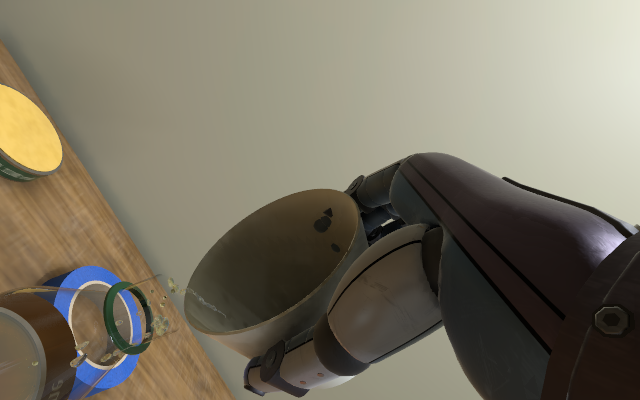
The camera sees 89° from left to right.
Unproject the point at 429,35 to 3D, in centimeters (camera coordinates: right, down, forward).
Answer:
(14.7, -22.1, 44.0)

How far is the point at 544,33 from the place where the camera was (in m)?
0.466

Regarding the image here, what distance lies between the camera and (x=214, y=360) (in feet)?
1.849

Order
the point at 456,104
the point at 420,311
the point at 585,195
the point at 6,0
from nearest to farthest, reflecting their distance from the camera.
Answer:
the point at 420,311 → the point at 6,0 → the point at 456,104 → the point at 585,195

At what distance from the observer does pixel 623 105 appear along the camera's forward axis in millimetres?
529

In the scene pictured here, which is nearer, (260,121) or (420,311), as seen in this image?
(420,311)

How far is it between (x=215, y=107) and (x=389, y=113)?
238mm

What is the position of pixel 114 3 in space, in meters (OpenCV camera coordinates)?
(-0.232, -0.221, 0.370)

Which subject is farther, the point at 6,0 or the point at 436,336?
the point at 436,336

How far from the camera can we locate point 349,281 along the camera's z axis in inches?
3.34

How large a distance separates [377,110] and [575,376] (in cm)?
45.3

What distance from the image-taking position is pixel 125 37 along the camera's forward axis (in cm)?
38.3

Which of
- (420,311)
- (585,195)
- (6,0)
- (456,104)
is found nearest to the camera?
(420,311)

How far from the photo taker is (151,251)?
477 millimetres

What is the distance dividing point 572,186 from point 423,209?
63.1 cm

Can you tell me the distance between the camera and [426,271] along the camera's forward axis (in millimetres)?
74

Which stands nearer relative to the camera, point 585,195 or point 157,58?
point 157,58

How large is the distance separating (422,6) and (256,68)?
0.230m

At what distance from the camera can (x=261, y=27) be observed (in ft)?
1.322

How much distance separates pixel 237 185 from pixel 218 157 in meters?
0.047

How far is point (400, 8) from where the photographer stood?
42.3 cm

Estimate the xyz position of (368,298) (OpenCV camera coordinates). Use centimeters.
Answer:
(1.2, 2.4, 7.9)

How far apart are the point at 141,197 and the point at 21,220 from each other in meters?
0.161
